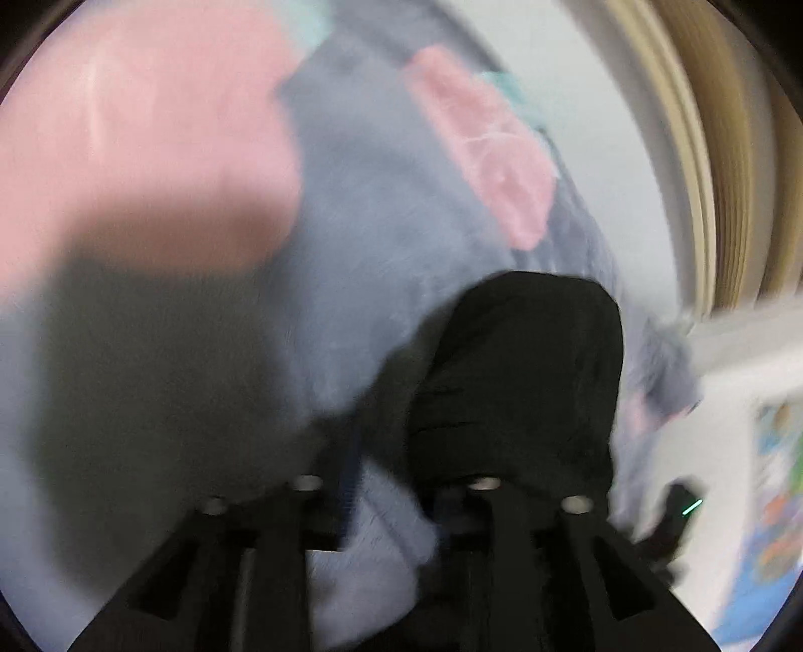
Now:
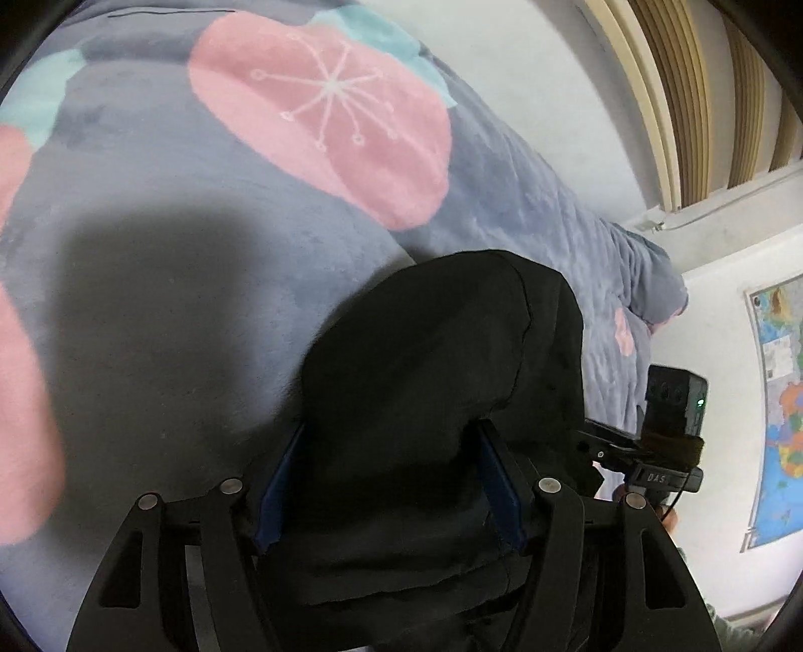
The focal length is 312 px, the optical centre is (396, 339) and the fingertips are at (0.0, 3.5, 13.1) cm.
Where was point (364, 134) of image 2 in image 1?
[504, 174]
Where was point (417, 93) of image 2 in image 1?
[537, 158]
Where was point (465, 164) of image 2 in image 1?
[557, 221]
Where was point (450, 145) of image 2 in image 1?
[551, 204]
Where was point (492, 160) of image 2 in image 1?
[574, 224]
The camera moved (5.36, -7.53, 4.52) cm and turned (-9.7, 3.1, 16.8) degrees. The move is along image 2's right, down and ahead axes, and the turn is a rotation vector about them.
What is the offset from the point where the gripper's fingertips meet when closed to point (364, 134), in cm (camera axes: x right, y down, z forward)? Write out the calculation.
Same point in image 1: (504, 174)
Lens distortion: too large to triangulate
Estimated depth ≈ 17.1 cm
Right of the camera ≈ -2.1 cm
Down from the camera ≈ -13.4 cm
From the fingertips = (right, down, depth) - fingertips = (-2.1, -13.4, 17.1) - (0.0, 3.5, 13.1) = (-2.1, -16.9, 4.0) cm
Would closing now pinch that exact spot? no
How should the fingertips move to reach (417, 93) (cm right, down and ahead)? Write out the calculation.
Same point in image 1: (537, 158)
Lens distortion: too large to triangulate
Estimated depth ≈ 19.6 cm
Right of the camera ≈ 1.8 cm
Down from the camera ≈ -20.3 cm
From the fingertips = (right, down, depth) - fingertips = (1.8, -20.3, 19.6) - (0.0, 3.5, 13.1) = (1.8, -23.8, 6.5) cm
Would closing now pinch that exact spot? no
